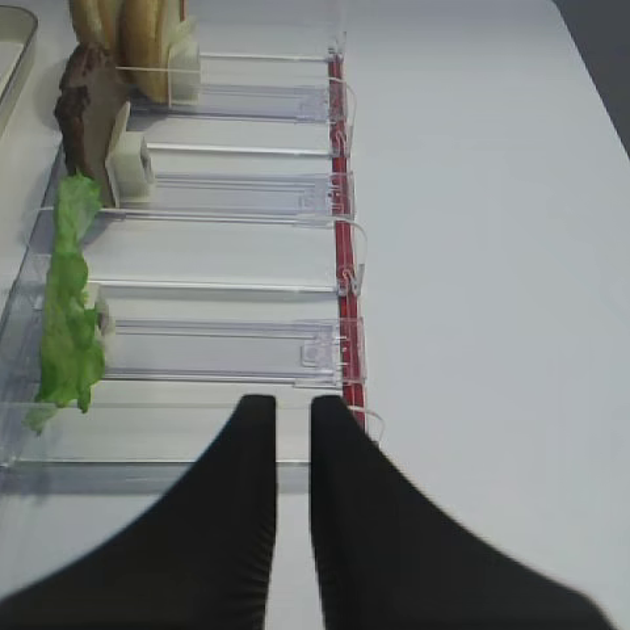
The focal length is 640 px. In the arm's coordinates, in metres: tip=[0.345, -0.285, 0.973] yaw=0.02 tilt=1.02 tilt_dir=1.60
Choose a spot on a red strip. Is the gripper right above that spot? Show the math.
Red strip: pixel (344, 248)
Going straight down, the gripper lands at: (299, 613)
Error right in the image ≈ 0.028 m
Error up in the image ≈ 0.199 m
Image right, in the arm's axes = (cos(yaw), sin(yaw)) = (cos(0.02), sin(0.02)) = (1.000, 0.020)
Image up, in the arm's axes = (-sin(yaw), cos(yaw)) = (-0.020, 1.000)
Move = error right * image right + error up * image up = 0.028 * (1.000, 0.020) + 0.199 * (-0.020, 1.000) = (0.024, 0.200) m
New position = tip + move = (0.345, -0.285) + (0.024, 0.200) = (0.369, -0.085) m
Length of the move = sqrt(0.024^2 + 0.200^2) = 0.201 m
Lined up (within 0.02 m)? 0.201 >= 0.02, so no
